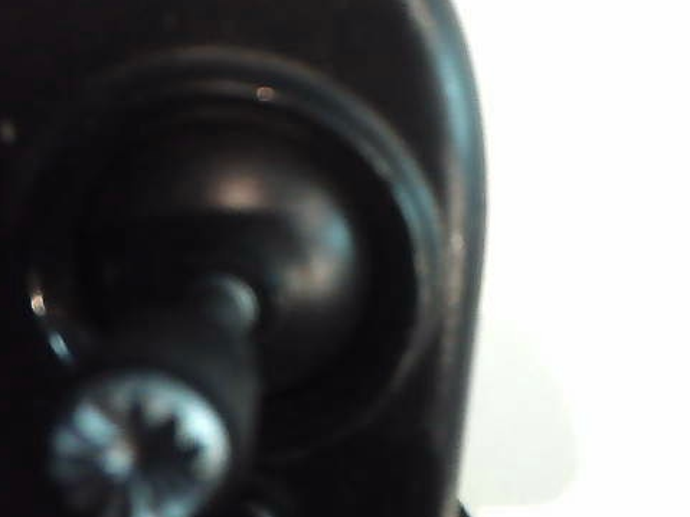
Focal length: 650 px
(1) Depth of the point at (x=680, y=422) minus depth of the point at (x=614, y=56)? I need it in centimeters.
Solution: 2.4 cm
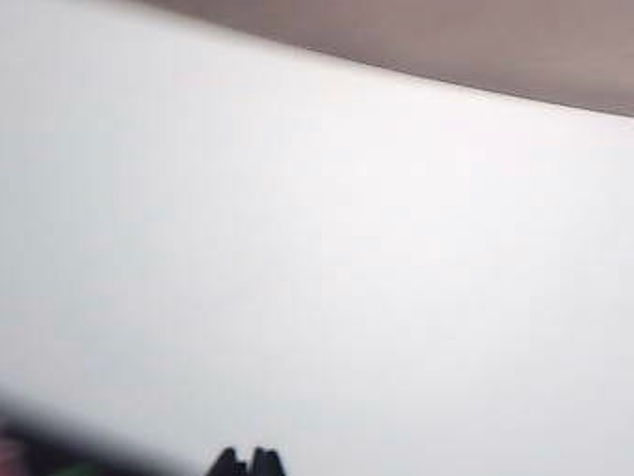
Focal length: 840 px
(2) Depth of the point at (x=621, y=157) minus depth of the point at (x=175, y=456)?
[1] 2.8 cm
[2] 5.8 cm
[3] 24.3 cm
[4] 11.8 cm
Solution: 2
